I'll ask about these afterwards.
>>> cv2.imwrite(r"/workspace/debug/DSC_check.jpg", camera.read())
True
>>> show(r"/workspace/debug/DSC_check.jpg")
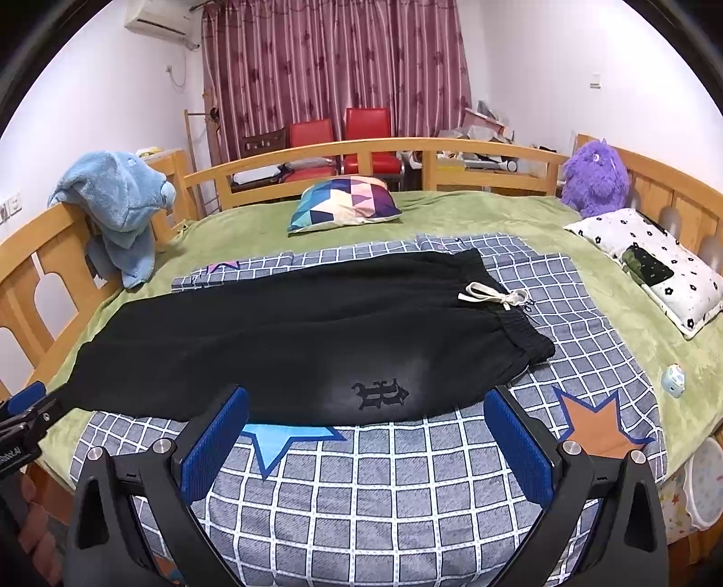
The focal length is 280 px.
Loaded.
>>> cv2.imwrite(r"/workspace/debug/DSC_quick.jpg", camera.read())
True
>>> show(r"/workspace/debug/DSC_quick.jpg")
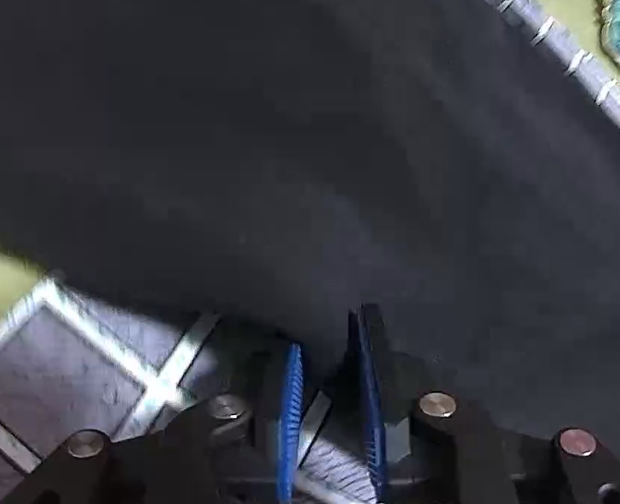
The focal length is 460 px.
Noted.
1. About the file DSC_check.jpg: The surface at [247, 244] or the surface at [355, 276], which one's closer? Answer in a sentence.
The surface at [355, 276] is in front.
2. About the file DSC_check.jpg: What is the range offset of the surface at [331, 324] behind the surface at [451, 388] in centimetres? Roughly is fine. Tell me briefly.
9 cm, approximately.
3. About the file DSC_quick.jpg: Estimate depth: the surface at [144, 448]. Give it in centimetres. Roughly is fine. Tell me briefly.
8 cm.
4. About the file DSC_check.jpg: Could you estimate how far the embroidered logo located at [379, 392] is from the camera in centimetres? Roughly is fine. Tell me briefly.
Roughly 35 cm from the viewpoint.
